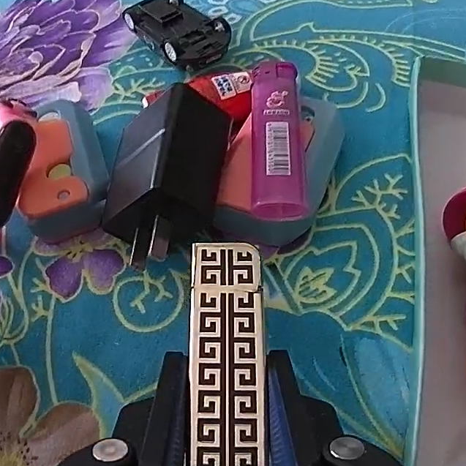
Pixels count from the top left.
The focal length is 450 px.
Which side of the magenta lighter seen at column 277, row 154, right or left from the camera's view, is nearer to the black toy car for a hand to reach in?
left

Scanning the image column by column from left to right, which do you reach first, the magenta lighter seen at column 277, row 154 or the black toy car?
the black toy car

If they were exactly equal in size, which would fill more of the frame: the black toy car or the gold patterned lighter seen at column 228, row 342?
the gold patterned lighter

